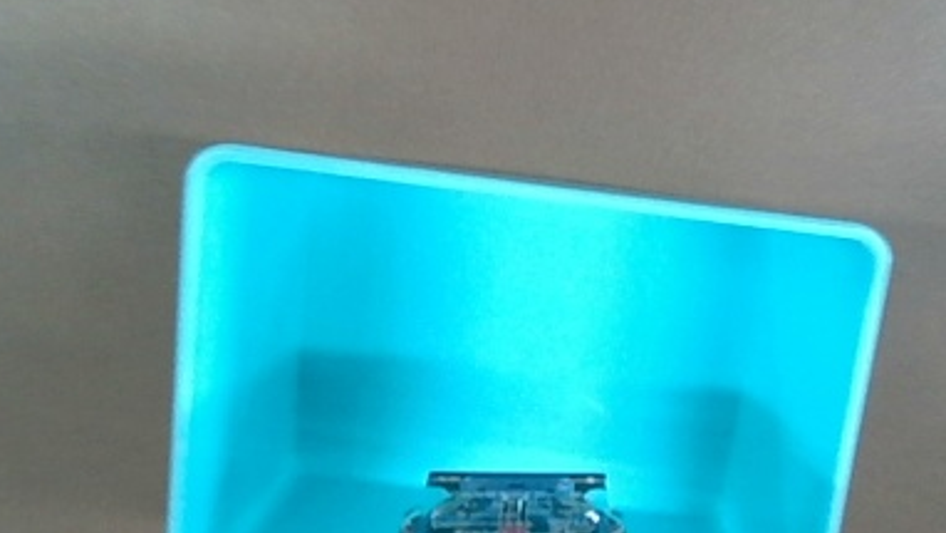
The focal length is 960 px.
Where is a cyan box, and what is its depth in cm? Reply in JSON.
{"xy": [392, 323], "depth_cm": 27.3}
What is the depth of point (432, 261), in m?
0.270
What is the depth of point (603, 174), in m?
0.267
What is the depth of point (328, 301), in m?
0.271
